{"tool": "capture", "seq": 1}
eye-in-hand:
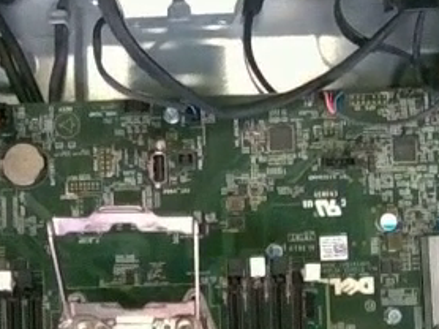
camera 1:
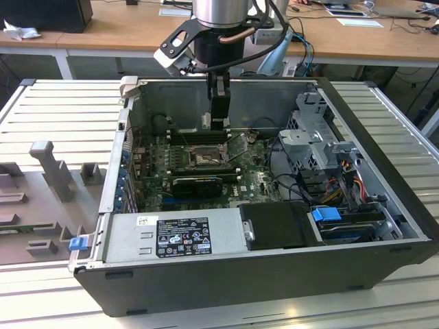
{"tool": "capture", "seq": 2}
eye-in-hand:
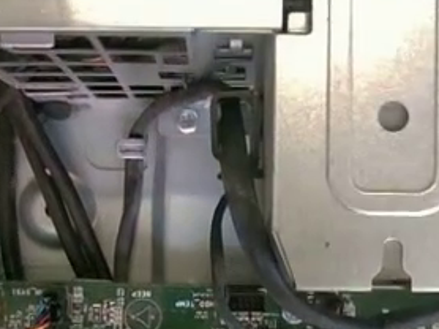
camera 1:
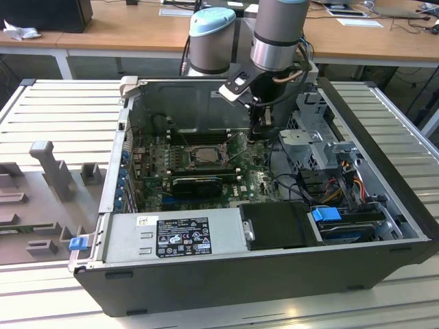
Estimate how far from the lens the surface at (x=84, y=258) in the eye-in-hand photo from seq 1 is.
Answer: I'd say 29.3 cm.
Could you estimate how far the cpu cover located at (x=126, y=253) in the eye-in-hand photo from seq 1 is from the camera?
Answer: Estimated at 29.4 cm.
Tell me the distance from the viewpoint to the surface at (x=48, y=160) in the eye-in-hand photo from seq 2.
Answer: I'd estimate 21.6 cm.
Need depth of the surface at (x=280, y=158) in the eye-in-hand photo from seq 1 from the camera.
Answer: That's 30.2 cm.
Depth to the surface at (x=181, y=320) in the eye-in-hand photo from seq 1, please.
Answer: Estimated at 28.4 cm.
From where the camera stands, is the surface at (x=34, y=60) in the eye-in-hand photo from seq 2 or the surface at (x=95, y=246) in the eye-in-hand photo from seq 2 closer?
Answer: The surface at (x=34, y=60) in the eye-in-hand photo from seq 2 is in front.
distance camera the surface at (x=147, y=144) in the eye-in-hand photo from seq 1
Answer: 30.2 cm or so.
